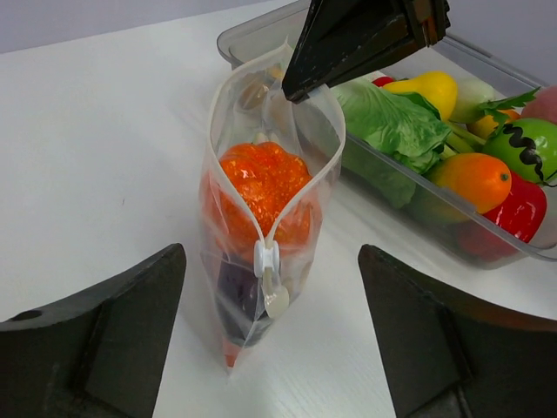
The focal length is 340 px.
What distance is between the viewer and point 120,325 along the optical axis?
3.52 inches

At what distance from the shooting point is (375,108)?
1.112 feet

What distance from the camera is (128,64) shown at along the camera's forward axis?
1.570ft

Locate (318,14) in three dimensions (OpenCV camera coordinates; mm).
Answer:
(22, -116, 197)

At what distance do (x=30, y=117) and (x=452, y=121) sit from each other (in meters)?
0.530

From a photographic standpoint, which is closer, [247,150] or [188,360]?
[247,150]

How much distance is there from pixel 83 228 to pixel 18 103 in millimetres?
211

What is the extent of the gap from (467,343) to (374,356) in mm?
251

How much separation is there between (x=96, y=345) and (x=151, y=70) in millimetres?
483

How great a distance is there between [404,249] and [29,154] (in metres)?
0.420

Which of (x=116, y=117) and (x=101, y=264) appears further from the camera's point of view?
(x=116, y=117)

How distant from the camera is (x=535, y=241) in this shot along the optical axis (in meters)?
0.319

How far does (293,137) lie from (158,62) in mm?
360

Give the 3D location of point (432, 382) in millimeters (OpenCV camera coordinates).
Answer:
(39, 43, 85)

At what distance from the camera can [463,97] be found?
42.5 cm

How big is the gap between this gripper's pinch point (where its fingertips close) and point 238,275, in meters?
0.038

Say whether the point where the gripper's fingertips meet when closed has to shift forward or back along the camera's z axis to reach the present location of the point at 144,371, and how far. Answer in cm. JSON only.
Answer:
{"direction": "back", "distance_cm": 4.4}

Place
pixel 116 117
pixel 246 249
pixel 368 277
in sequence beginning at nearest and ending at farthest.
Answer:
pixel 368 277 < pixel 246 249 < pixel 116 117

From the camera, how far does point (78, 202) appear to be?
33.9 cm

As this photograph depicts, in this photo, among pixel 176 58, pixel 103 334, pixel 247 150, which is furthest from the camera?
pixel 176 58

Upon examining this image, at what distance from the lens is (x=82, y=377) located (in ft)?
0.237

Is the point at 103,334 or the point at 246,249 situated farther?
the point at 246,249

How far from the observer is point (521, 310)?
345 mm

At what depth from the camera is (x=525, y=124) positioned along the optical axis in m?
0.376

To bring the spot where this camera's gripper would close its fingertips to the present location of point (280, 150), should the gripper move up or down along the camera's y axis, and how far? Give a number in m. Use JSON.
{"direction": "up", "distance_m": 0.058}

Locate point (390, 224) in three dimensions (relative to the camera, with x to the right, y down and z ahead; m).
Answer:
(0.125, 0.014, 0.384)

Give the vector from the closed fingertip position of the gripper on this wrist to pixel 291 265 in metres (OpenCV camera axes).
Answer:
(0.008, 0.010, 0.036)
